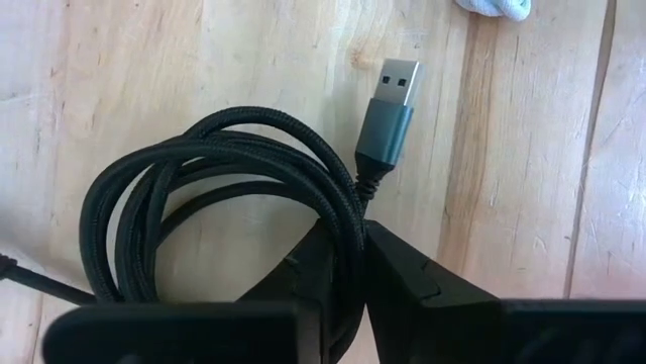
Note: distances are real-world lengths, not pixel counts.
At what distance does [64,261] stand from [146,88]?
6.7 centimetres

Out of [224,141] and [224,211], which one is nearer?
[224,141]

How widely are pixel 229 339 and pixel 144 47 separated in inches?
4.29

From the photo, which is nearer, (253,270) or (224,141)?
(224,141)

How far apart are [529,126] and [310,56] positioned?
0.251ft

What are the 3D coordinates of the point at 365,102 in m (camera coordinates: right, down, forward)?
(0.015, -0.026, 0.109)

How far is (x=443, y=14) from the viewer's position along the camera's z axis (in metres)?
0.107

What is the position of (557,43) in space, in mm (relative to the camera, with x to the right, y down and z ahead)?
(78, -45, 107)

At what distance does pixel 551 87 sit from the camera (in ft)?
0.352

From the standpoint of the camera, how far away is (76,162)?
0.366 ft

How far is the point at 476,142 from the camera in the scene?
10.8 centimetres

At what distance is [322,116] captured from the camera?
109mm

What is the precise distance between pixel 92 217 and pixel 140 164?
24 millimetres

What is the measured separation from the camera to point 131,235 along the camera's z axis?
0.098m

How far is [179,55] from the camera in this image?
11.0 cm

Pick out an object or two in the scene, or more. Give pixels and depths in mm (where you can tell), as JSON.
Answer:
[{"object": "coiled cable", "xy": [214, 193]}, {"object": "table", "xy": [111, 61], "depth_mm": 110}]

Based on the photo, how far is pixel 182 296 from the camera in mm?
113
